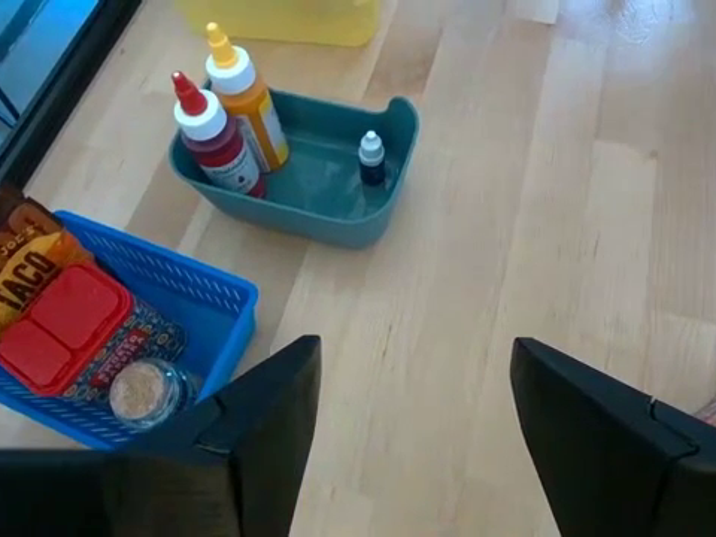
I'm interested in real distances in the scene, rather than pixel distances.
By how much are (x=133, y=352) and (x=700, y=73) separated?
47.6 centimetres

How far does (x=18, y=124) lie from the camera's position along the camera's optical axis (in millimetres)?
399

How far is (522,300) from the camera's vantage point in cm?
32.6

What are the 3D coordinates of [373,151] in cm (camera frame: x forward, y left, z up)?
(33.2, -1.1, 8.0)

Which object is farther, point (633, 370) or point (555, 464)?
point (633, 370)

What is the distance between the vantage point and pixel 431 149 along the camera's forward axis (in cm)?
37.9

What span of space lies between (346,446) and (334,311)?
3.50 inches

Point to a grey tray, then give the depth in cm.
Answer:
(396, 126), 33.8 cm

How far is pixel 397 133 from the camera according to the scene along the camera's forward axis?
1.123 feet

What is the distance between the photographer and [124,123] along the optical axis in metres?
0.412

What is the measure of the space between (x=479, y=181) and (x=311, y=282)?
0.148 metres

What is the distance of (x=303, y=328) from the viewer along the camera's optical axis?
0.330m

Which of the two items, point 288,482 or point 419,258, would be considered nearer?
point 288,482

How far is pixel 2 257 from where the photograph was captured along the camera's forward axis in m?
0.252

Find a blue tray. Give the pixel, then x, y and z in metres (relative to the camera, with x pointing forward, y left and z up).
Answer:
(203,284), at (0.306, 0.097, -0.010)

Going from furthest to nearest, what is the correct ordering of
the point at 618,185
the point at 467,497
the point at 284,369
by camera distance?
the point at 618,185
the point at 467,497
the point at 284,369

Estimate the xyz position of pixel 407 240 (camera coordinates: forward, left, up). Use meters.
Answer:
(0.349, -0.036, 0.020)

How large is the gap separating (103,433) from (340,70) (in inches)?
12.85

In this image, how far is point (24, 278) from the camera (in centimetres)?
26.7
